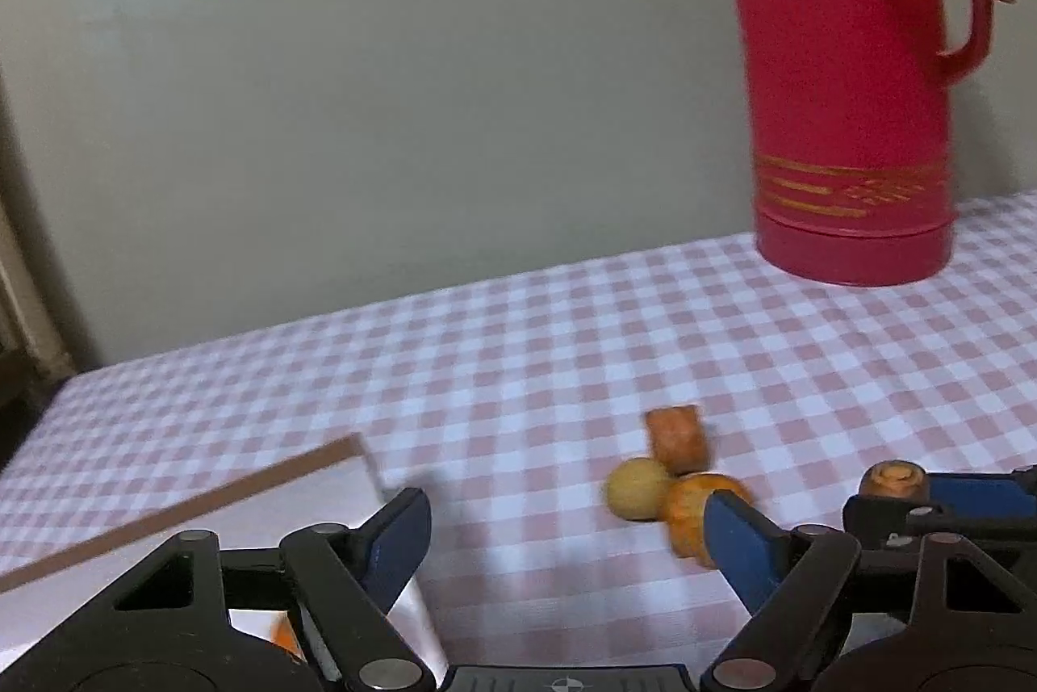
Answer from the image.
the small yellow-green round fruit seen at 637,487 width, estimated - 2.3 cm.
